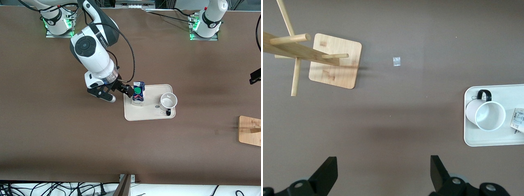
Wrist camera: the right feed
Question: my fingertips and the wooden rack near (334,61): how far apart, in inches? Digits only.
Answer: 16.4

